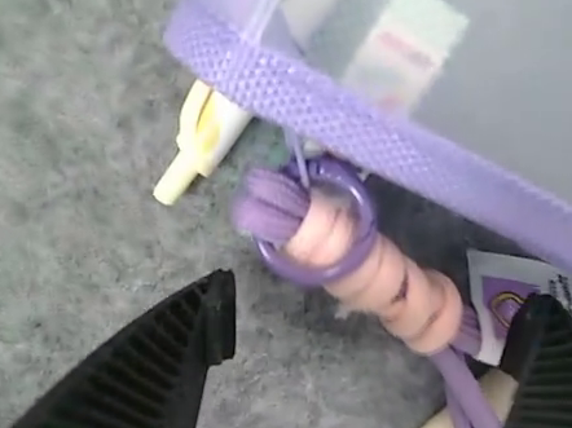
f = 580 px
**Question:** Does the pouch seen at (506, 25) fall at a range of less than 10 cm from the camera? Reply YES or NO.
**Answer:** NO.

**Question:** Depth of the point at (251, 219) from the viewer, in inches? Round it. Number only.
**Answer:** 4

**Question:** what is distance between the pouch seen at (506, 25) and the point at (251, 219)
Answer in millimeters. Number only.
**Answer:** 75

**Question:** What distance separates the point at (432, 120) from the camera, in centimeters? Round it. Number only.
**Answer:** 14

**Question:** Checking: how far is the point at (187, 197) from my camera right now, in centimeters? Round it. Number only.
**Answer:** 14

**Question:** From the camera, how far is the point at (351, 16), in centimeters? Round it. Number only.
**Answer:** 13

